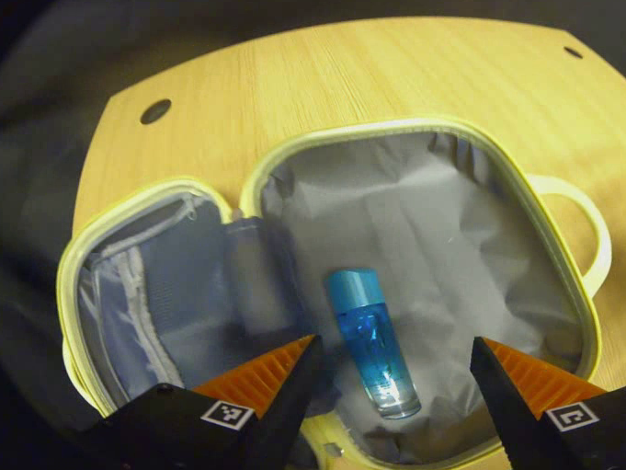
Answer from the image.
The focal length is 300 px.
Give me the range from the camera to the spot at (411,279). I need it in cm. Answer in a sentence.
Looking through the camera, the spot at (411,279) is about 24.4 cm away.
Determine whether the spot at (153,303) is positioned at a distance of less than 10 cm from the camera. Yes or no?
no
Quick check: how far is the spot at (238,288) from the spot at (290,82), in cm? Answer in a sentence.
The actual distance between the spot at (238,288) and the spot at (290,82) is close to 33.6 cm.
